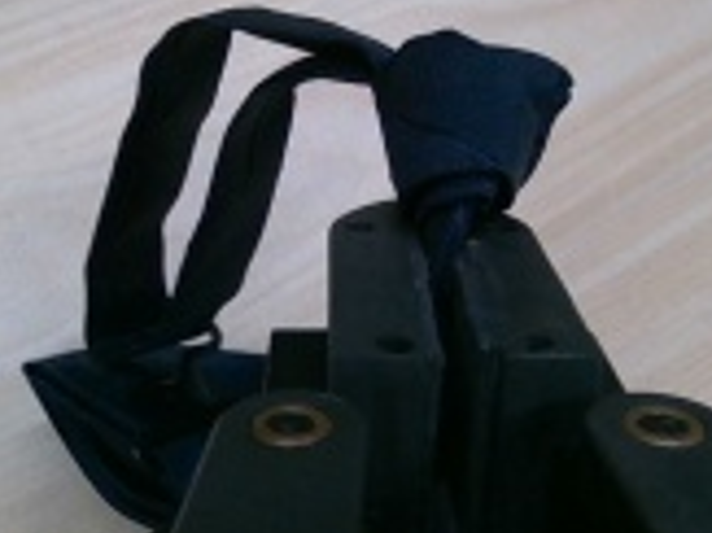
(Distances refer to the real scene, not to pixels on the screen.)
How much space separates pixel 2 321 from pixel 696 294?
149mm

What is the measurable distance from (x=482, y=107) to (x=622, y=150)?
4.78 inches

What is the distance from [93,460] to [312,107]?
0.297ft

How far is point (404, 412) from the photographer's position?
0.084 meters

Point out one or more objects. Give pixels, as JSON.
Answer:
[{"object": "dark navy bow tie", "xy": [478, 124]}]

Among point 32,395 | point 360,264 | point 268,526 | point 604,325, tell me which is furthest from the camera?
point 604,325

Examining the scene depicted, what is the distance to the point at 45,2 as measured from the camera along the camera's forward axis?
21.6 cm

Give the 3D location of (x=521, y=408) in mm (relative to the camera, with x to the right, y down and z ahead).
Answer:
(15, 12, 83)

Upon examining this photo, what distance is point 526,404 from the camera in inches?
3.27

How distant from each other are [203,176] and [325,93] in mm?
34

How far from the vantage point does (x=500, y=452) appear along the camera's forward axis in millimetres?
84

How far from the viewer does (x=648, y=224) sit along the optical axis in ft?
0.708

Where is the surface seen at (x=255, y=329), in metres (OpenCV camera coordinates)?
(-0.021, 0.013, 0.195)

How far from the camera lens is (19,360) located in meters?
0.187

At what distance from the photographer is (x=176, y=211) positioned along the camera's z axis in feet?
0.662

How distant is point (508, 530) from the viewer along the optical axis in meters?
0.085

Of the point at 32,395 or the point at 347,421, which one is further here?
the point at 32,395

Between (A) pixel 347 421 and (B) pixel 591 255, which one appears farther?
(B) pixel 591 255
